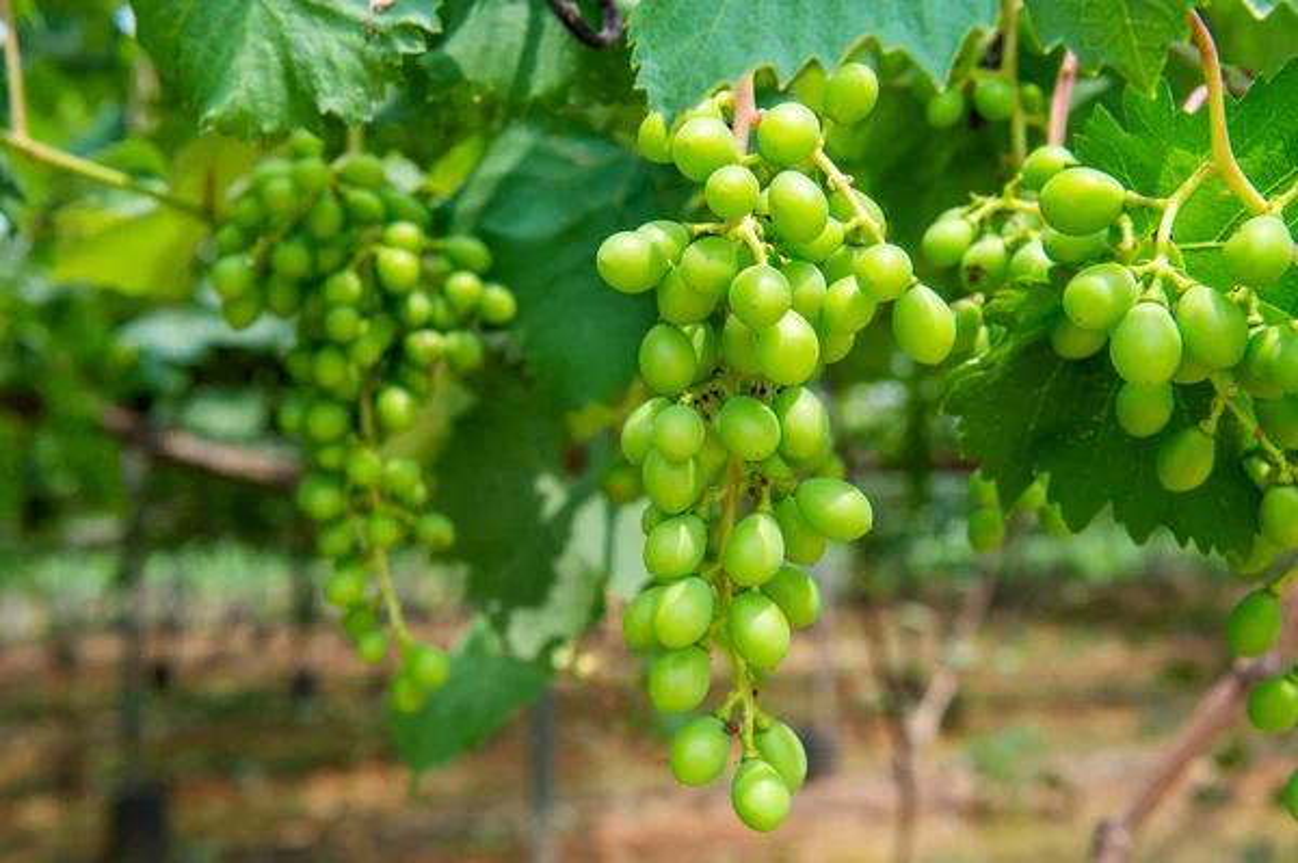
which farther the green grape at column 1212, row 327 vs the large green leaf at column 561, row 247: The large green leaf.
the cluster of green grapes at column 753, row 414 depth value: 0.365 m.
the unripe grape at column 924, row 325/pixel column 466, row 427 farther from lens: Pixel column 466, row 427.
camera-to-grape stem at column 1221, row 120 distance: 0.371 m.
